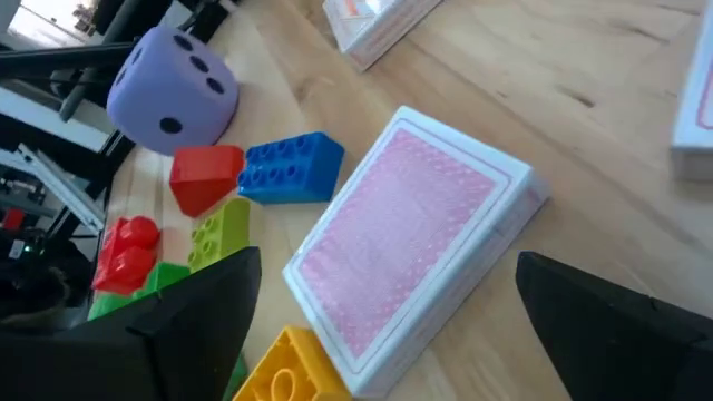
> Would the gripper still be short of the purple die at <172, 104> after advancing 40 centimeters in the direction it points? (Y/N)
N.
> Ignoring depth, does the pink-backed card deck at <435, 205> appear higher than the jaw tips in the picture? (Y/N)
Y.
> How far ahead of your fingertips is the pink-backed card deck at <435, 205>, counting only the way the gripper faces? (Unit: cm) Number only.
1.6
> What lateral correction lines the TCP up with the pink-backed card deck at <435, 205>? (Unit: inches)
right 0.6
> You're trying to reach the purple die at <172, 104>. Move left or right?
left
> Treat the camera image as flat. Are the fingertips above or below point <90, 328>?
Above.
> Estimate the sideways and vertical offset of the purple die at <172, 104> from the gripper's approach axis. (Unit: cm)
left 15.5; up 2.8
